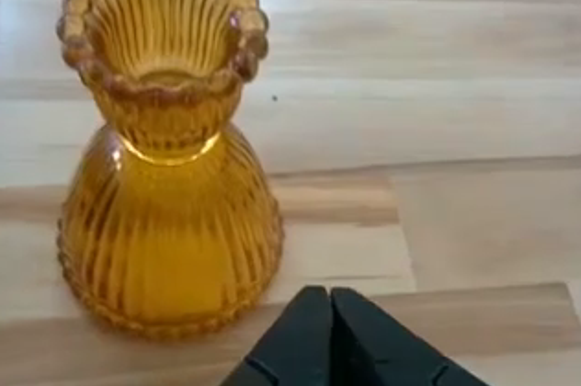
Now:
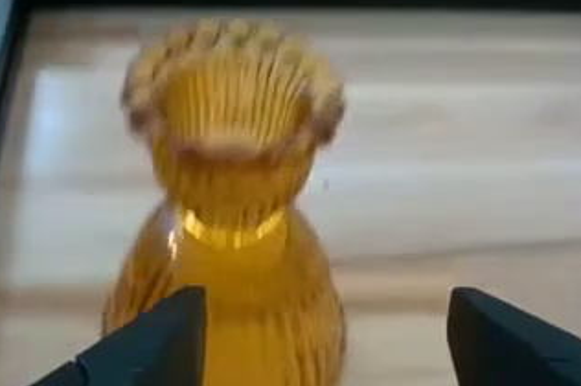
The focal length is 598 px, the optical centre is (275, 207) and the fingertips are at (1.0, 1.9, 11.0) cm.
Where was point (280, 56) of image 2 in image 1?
out of view
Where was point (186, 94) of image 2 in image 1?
[122, 26]
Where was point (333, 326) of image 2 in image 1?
[269, 234]
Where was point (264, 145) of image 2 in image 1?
[191, 79]
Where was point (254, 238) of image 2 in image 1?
[188, 158]
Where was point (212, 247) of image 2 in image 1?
[151, 165]
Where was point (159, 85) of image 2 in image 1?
[93, 19]
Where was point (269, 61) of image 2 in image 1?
out of view
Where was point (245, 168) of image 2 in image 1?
[168, 104]
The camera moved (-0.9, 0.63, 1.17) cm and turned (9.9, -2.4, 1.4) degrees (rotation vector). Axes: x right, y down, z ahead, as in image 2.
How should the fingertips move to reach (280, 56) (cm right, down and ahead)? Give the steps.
Match in image 1: out of view, so can't triangulate
Depth by eye ≈ 10.8 cm
Right of the camera = (x − centre x) × depth ÷ focal length = (280 − 275) × 10.8 ÷ 598 = 0.1 cm
Down from the camera = (y − centre y) × depth ÷ focal length = (56 − 207) × 10.8 ÷ 598 = -2.7 cm
From the fingertips = (right, down, depth) − fingertips = (0.1, -2.7, 10.8) − (1.0, 1.9, 11.0) = (-0.9, -4.6, -0.2) cm
If I closed now, would that point be between the fingertips? no
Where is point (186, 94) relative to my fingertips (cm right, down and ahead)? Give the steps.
Match in image 1: (122, 26)
Lens distortion: small
With the camera's turn undone = (122, 26) rotated by (-9.9, 2.4, -1.4) degrees = (150, 139)
Parallax in y = 139 − 94 = 45 px
Pixels from centre = 139 − 207 = -68 px
Depth = (focal length × move down − pixels from centre × move ahead) ÷ parallax = (598 × 0.63 − (-68) × 1.17) ÷ 45 = (376.74 − (-79.56)) ÷ 45 = 456.3 ÷ 45 = 10.1 cm
Right of the camera = (x − centre x) × depth ÷ focal length = (186 − 275) × 10.1 ÷ 598 = -1.5 cm
Down from the camera = (y − centre y) × depth ÷ focal length = (94 − 207) × 10.1 ÷ 598 = -1.9 cm
From the fingertips = (right, down, depth) − fingertips = (-1.5, -1.9, 10.1) − (1.0, 1.9, 11.0) = (-2.5, -3.8, -0.9) cm
If I closed now, would that point be between the fingertips? no
